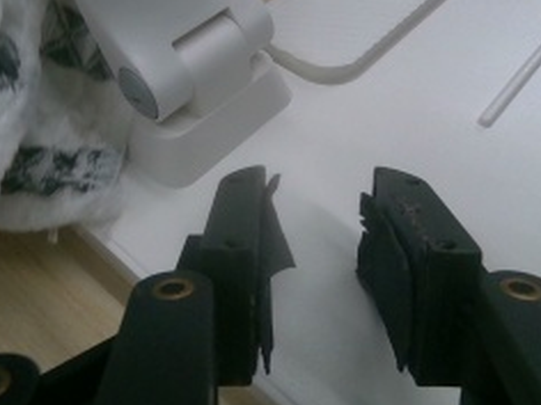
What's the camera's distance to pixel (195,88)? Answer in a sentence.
Along the camera's viewing axis, pixel (195,88) is 11.3 cm out.
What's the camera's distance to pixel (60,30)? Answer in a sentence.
Along the camera's viewing axis, pixel (60,30) is 11.0 cm out.
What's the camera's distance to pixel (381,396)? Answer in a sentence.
Along the camera's viewing axis, pixel (381,396) is 9.6 cm out.
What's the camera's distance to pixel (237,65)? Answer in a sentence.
Along the camera's viewing axis, pixel (237,65) is 11.9 cm out.
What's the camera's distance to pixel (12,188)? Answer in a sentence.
Along the camera's viewing axis, pixel (12,188) is 11.3 cm out.
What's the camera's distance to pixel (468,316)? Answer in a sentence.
Along the camera's viewing axis, pixel (468,316) is 6.9 cm out.
